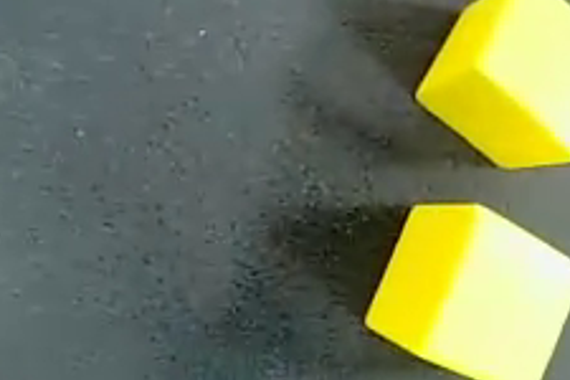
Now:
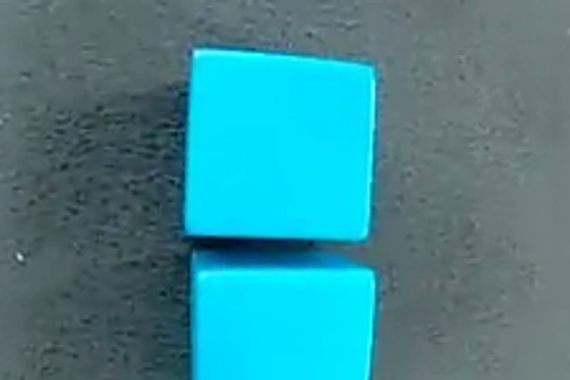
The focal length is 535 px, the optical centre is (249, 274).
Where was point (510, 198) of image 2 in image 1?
out of view
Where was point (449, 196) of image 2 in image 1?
out of view
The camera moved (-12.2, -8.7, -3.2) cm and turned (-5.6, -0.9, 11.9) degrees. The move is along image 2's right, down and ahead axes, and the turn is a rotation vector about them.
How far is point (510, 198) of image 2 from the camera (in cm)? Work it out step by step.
In image 1: out of view, so can't triangulate
Depth by eye ≈ 12.2 cm
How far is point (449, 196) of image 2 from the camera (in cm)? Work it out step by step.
In image 1: out of view, so can't triangulate
Depth by eye ≈ 11.9 cm
